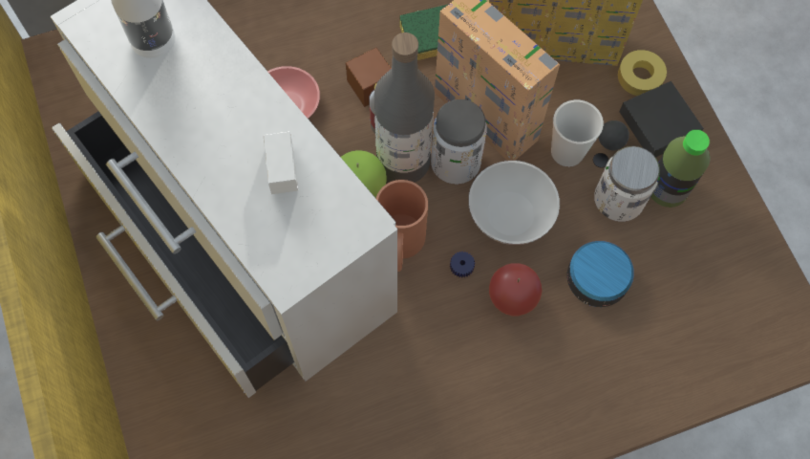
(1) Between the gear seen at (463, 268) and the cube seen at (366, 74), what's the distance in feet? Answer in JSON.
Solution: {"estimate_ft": 1.0}
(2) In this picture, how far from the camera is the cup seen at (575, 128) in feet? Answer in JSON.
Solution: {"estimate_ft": 4.6}
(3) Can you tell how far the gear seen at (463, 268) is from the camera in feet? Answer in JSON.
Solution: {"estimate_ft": 4.4}
